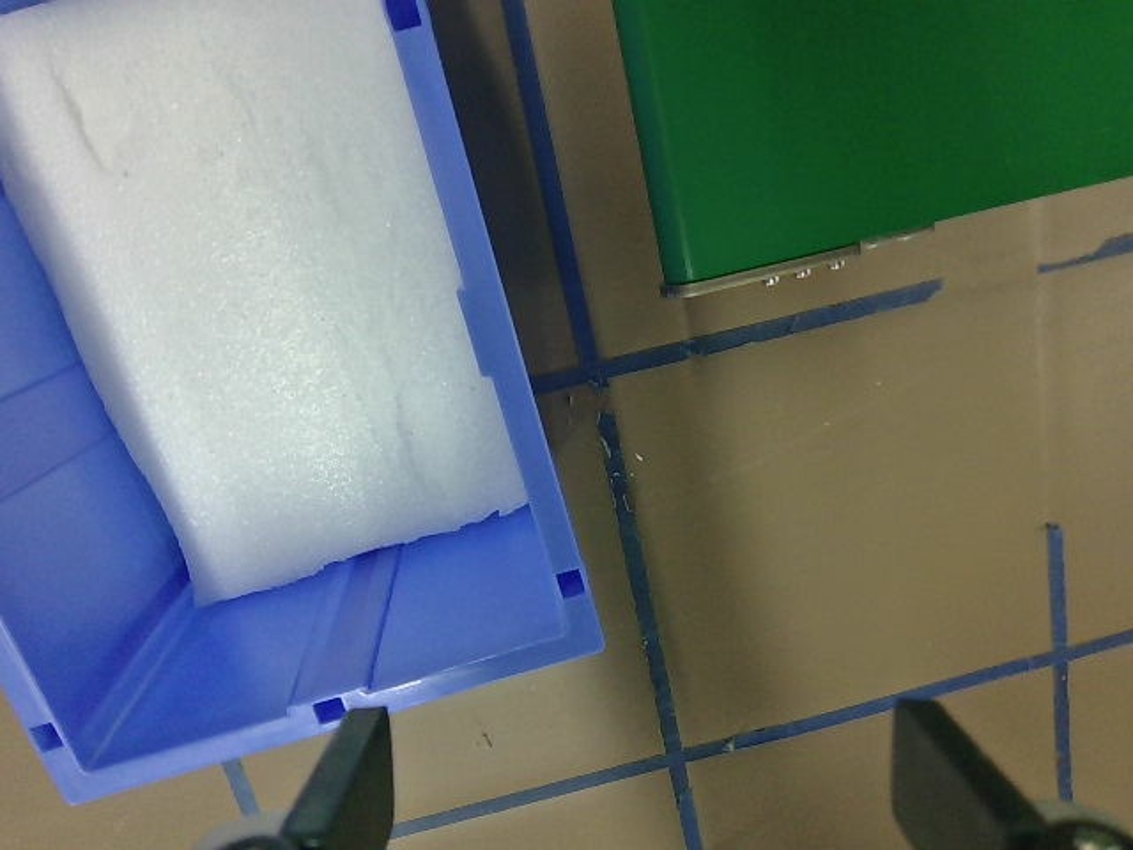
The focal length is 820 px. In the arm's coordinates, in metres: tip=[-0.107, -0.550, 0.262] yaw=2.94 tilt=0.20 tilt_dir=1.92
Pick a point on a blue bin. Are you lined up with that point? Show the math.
Blue bin: pixel (135, 686)
Going straight down, the gripper lands at: (569, 497)
Offset right in the picture ≈ -0.170 m
Offset up in the picture ≈ -0.088 m
Picture right, in the arm's axes = (cos(yaw), sin(yaw)) = (cos(2.94), sin(2.94)) = (-0.980, 0.200)
Picture up, in the arm's axes = (-sin(yaw), cos(yaw)) = (-0.200, -0.980)
Move = offset right × picture right + offset up × picture up = -0.170 × (-0.980, 0.200) + (-0.088) × (-0.200, -0.980) = (0.184, 0.052) m
Goal = tip + move = (-0.107, -0.550) + (0.184, 0.052) = (0.077, -0.498) m
Distance to move = √(0.184² + 0.052²) = 0.191 m
Lined up (within 0.02 m)? 0.191 ≥ 0.02, so no
